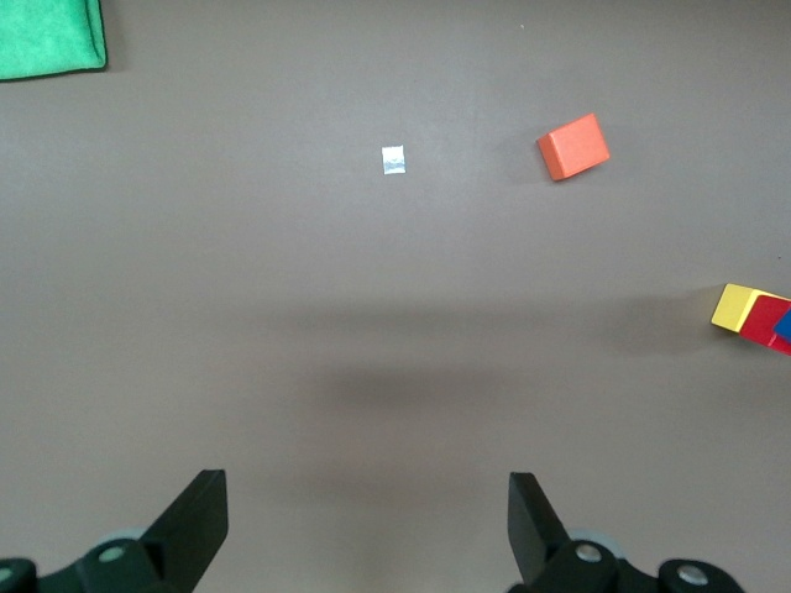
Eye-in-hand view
1. 86mm: is the orange cube at column 575, row 147 wider than that?
No.
